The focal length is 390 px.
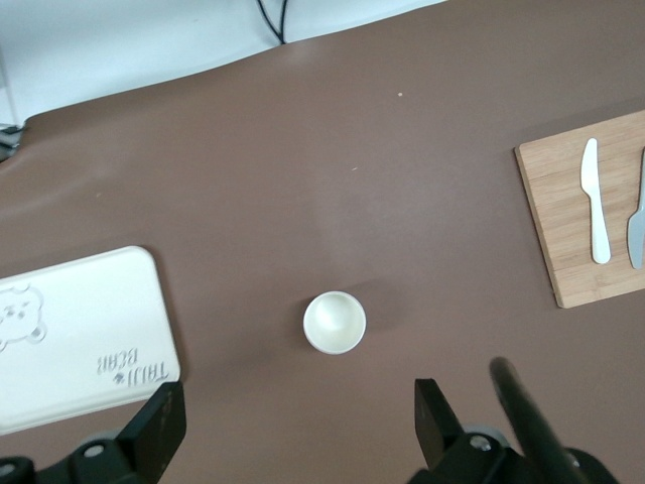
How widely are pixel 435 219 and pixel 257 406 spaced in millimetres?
377

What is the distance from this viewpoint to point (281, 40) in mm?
576

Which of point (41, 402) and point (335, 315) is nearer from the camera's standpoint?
point (335, 315)

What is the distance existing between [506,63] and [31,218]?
2.435ft

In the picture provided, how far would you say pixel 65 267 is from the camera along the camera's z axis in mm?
579

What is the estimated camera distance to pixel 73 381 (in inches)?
22.74

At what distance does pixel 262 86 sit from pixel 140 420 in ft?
1.770

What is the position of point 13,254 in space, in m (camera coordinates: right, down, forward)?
(-0.471, 0.017, 0.585)

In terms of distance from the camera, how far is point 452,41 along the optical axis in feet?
1.851

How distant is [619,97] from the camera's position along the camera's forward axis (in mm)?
552

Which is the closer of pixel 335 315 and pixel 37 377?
pixel 335 315

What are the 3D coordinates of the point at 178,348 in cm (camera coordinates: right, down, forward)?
(-21.6, 15.5, 57.5)

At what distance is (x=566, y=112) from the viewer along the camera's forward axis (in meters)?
0.556

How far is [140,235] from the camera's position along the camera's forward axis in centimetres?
57.8

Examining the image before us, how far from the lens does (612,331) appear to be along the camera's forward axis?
0.549 metres

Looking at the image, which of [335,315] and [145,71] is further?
[145,71]

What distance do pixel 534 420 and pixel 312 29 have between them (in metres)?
0.602

